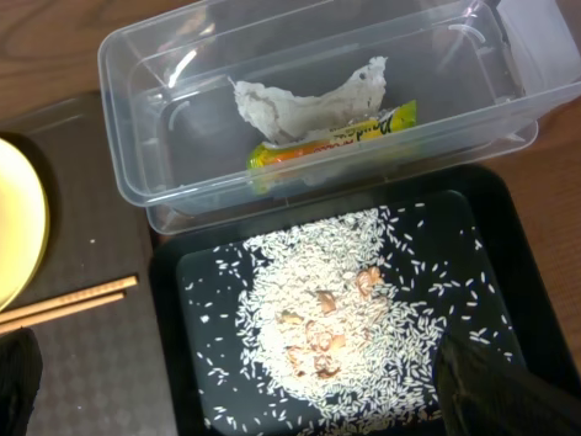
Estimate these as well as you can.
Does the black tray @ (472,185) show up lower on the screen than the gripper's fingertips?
no

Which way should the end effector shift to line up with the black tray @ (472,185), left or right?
right

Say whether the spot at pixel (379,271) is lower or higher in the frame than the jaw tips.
higher

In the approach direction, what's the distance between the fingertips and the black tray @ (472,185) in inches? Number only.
8.7

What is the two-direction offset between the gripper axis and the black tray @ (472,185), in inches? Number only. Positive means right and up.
[7.3, -1.3]

